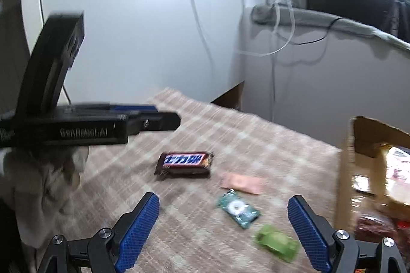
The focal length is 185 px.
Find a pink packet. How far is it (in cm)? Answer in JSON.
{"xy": [241, 183], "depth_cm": 21.1}
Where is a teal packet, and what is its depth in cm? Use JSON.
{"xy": [238, 208], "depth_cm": 18.7}
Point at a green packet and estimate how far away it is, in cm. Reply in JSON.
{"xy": [276, 242], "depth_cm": 15.6}
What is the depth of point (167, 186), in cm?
22.0
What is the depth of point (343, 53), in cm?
42.6
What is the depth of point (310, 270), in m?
0.131
